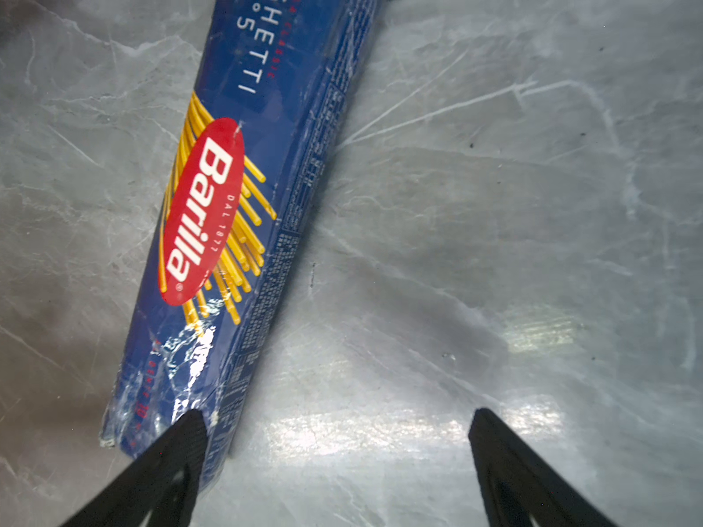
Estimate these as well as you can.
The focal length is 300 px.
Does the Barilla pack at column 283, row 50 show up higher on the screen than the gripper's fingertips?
yes
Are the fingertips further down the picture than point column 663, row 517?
no
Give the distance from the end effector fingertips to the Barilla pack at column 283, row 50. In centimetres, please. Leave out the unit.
14.2
